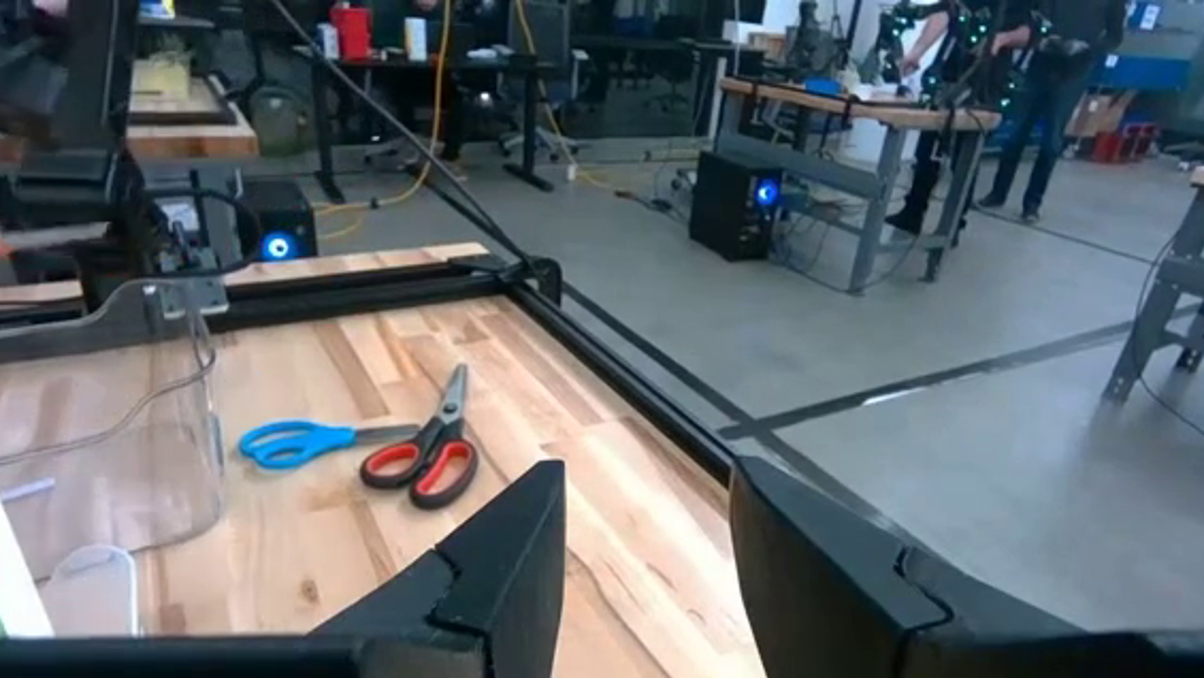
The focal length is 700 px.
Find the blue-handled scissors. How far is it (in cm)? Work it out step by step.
Position in the image: (282, 444)
Opposite edges: (239, 451), (417, 426)
Size in pixels = sqrt((417 - 239)**2 + (451 - 426)**2) = 180 px
Physical size ~ 12.3 cm
Distance from the camera = focal length * physical size / size in pixels = 700 * 12.3 / 180 = 47.8 cm
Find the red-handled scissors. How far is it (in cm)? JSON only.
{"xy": [414, 461], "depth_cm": 47.8}
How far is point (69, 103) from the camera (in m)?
0.425
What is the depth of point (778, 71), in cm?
356.4
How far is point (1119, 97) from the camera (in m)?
5.151
